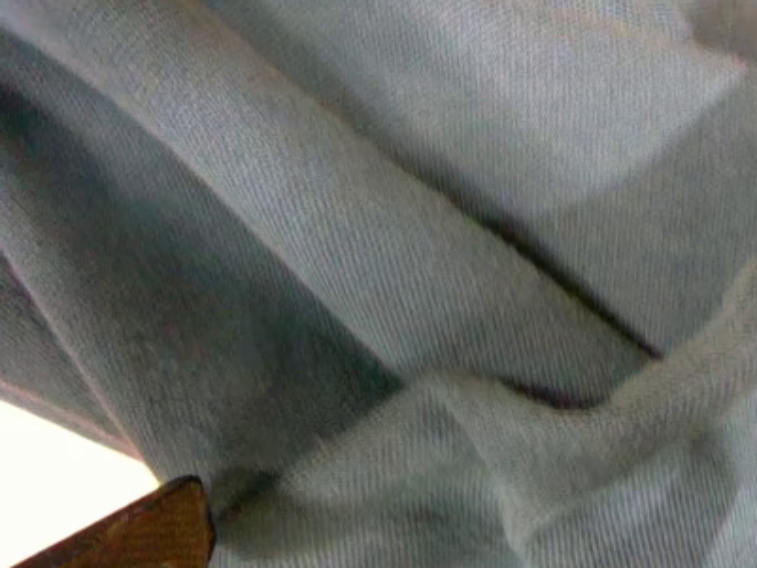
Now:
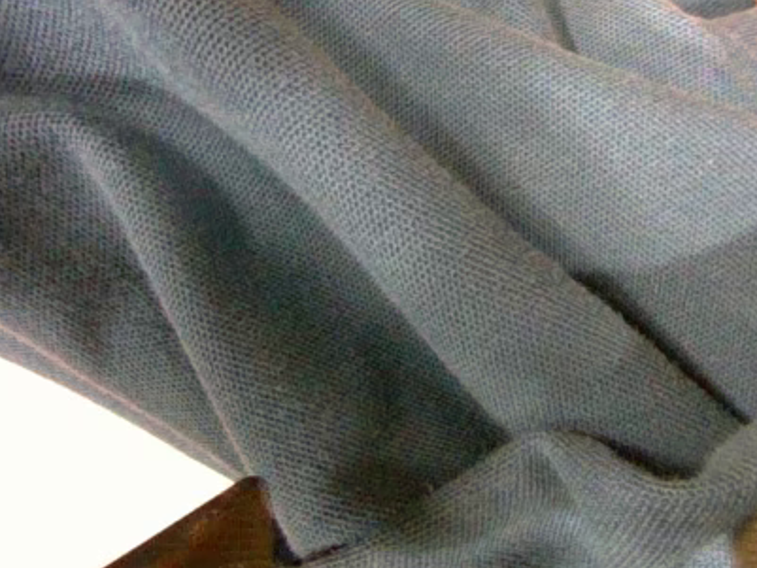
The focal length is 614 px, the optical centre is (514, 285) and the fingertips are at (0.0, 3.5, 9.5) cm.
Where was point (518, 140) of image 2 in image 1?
[400, 68]
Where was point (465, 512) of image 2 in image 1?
[357, 463]
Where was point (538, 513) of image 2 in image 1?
[435, 458]
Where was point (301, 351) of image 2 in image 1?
[175, 306]
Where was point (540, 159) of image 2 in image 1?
[426, 87]
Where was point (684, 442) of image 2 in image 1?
[587, 377]
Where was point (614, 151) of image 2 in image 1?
[502, 78]
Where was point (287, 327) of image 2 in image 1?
[158, 280]
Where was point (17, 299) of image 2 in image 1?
out of view
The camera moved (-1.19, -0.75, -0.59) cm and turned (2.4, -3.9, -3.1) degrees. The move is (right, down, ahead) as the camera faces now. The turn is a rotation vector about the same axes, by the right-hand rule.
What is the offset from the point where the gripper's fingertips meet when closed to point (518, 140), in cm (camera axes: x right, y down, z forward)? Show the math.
Same point in image 1: (400, 68)
Lens distortion: small
Without the rotation = (400, 68) rotated by (-2.4, 3.9, 3.1) degrees = (455, 94)
Disparity in x = 455 - 518 = -63 px
Pixels from centre = 455 - 514 = -59 px
Depth = (focal length · move right - pixels from centre · move ahead) / disparity = (614 · (-1.19) - (-59) · (-0.59)) / (-63) = (-730.66 - 34.81) / (-63) = -765.47 / (-63) = 12.2 cm
Right of the camera = (x - centre x) · depth / focal length = (518 - 514) · 12.2 / 614 = 0.1 cm
Down from the camera = (y - centre y) · depth / focal length = (140 - 285) · 12.2 / 614 = -2.9 cm
Offset = (right, down, depth) - fingertips = (0.1, -2.9, 12.2) - (0.0, 3.5, 9.5) = (0.1, -6.4, 2.7) cm
Would the fingertips close on that exact spot? no
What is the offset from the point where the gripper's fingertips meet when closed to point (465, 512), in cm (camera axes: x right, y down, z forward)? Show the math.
Same point in image 1: (357, 463)
Lens distortion: small
Without the rotation = (357, 463) rotated by (-2.4, 3.9, 3.1) degrees = (389, 481)
Disparity in x = 389 - 465 = -76 px
Pixels from centre = 389 - 514 = -125 px
Depth = (focal length · move right - pixels from centre · move ahead) / disparity = (614 · (-1.19) - (-125) · (-0.59)) / (-76) = (-730.66 - 73.75) / (-76) = -804.41 / (-76) = 10.6 cm
Right of the camera = (x - centre x) · depth / focal length = (465 - 514) · 10.6 / 614 = -0.8 cm
Down from the camera = (y - centre y) · depth / focal length = (512 - 285) · 10.6 / 614 = 3.9 cm
Offset = (right, down, depth) - fingertips = (-0.8, 3.9, 10.6) - (0.0, 3.5, 9.5) = (-0.8, 0.4, 1.1) cm
Would the fingertips close on that exact spot? maybe
